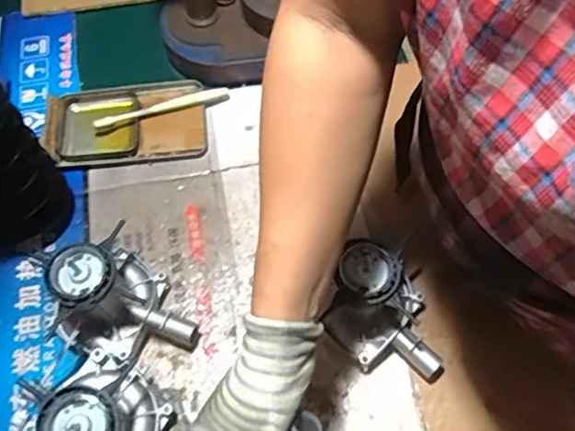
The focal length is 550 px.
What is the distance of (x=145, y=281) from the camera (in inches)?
23.38

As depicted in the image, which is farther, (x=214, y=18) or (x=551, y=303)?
(x=214, y=18)

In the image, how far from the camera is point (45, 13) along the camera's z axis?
0.829 m

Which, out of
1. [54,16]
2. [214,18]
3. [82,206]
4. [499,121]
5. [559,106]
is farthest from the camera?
[54,16]

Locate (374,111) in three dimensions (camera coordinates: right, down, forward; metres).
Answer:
(0.059, -0.070, 0.368)

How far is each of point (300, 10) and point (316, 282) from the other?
0.180m

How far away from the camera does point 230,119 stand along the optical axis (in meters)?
0.723

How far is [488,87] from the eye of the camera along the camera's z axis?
0.229 meters

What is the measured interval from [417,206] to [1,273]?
48.4cm

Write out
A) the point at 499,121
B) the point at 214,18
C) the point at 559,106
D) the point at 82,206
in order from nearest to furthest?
the point at 559,106, the point at 499,121, the point at 82,206, the point at 214,18

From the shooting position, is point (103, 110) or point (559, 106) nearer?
point (559, 106)

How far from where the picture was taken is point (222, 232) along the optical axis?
2.131 feet

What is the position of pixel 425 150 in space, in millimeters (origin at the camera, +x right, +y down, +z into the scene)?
(109, -51, 431)

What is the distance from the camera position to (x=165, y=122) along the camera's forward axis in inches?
28.36

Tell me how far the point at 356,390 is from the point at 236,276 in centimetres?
18.0

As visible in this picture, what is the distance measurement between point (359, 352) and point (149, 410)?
0.210 meters

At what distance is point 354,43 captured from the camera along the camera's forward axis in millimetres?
340

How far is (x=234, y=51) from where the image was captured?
2.388 ft

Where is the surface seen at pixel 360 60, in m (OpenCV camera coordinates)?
(0.046, -0.097, 0.343)

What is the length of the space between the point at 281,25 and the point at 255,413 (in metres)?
0.258

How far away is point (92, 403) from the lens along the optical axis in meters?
0.461

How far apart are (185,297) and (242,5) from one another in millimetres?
412

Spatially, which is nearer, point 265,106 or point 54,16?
point 265,106
